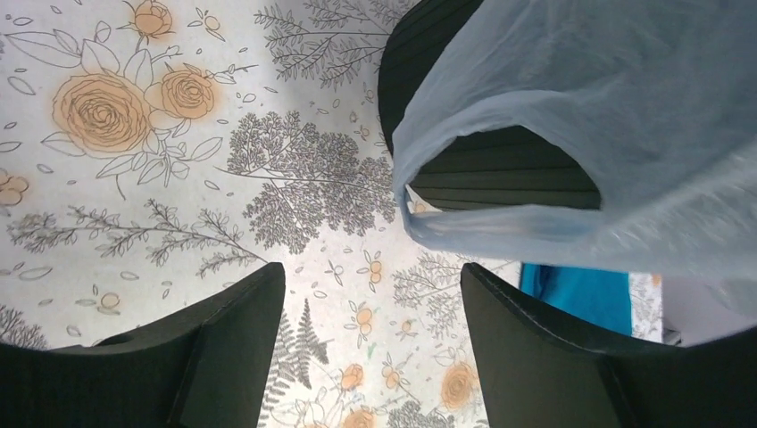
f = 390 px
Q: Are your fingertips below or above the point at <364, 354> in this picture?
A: above
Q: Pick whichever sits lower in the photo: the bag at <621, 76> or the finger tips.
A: the finger tips
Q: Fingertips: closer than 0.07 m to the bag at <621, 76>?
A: nope
